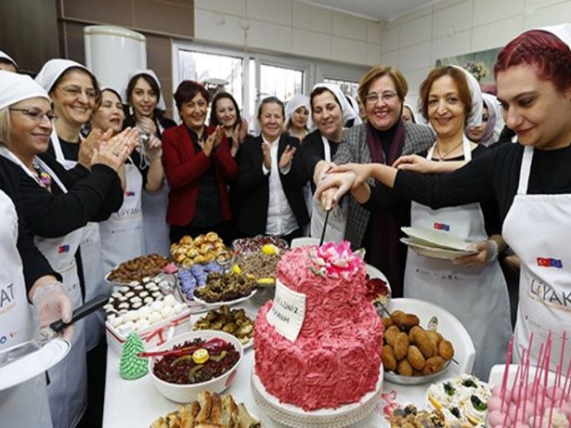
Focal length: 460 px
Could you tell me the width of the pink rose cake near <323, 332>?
23cm

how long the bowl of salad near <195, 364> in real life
20cm

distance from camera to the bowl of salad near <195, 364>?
99cm

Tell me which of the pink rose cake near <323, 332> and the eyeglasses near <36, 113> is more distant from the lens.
The eyeglasses

